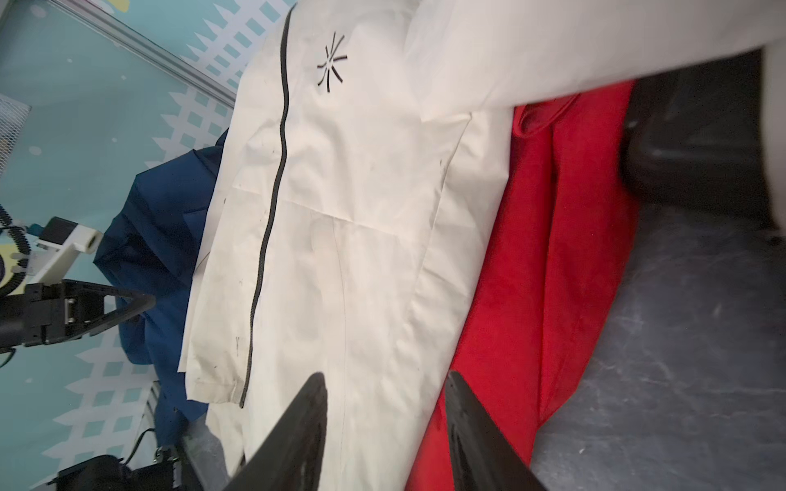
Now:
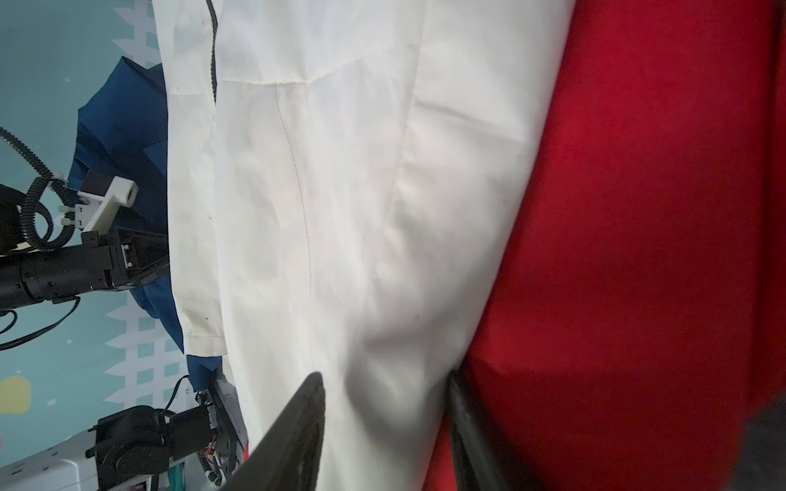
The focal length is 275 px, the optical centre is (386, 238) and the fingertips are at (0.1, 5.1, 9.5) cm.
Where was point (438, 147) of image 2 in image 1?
[431, 290]
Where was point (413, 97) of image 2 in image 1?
[422, 265]
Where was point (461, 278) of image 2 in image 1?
[439, 353]
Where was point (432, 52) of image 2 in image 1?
[432, 251]
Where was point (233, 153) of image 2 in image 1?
[295, 251]
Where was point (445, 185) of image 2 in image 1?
[434, 308]
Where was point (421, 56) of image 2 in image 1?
[427, 251]
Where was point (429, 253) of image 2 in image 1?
[425, 339]
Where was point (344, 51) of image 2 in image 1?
[386, 226]
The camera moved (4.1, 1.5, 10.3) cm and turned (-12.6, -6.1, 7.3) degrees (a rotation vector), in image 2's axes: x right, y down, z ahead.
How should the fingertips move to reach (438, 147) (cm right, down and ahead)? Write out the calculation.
Match in image 1: (431, 290)
Lens distortion: small, but non-square pixels can throw off triangulation
Depth ≈ 7.9 cm
Right of the camera ≈ 1.5 cm
Down from the camera ≈ -2.4 cm
From the fingertips = (right, down, depth) - fingertips = (1.5, -2.4, 7.9) - (0.1, 5.1, 9.5) = (1.4, -7.5, -1.6) cm
Between the fingers? no
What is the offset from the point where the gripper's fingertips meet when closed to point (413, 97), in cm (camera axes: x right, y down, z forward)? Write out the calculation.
Match in image 1: (422, 265)
Lens distortion: small, but non-square pixels can throw off triangulation
Depth ≈ 8.1 cm
Right of the camera ≈ 0.8 cm
Down from the camera ≈ -3.9 cm
From the fingertips = (right, down, depth) - fingertips = (0.8, -3.9, 8.1) - (0.1, 5.1, 9.5) = (0.7, -9.0, -1.4) cm
Between the fingers? no
